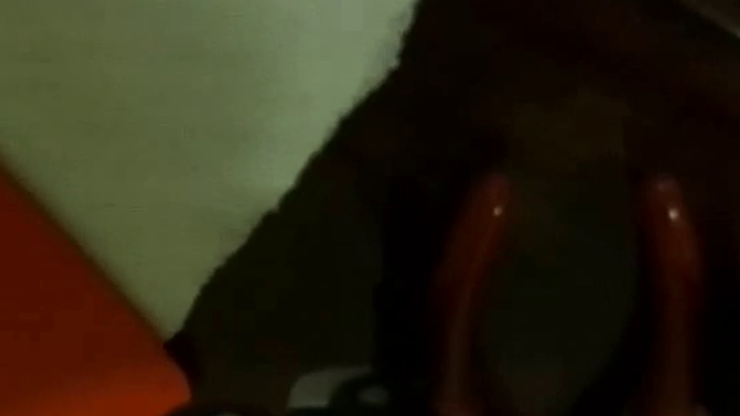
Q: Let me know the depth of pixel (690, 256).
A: Its depth is about 0.155 m.
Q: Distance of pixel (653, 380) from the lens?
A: The camera is 0.166 m from pixel (653, 380).
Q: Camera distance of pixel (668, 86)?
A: I'd say 0.148 m.
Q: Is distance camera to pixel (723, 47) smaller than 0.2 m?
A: yes
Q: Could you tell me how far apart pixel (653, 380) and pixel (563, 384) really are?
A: Close to 0.017 m.
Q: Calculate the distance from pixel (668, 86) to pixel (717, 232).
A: Around 0.027 m.
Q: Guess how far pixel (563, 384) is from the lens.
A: The depth is 0.175 m.
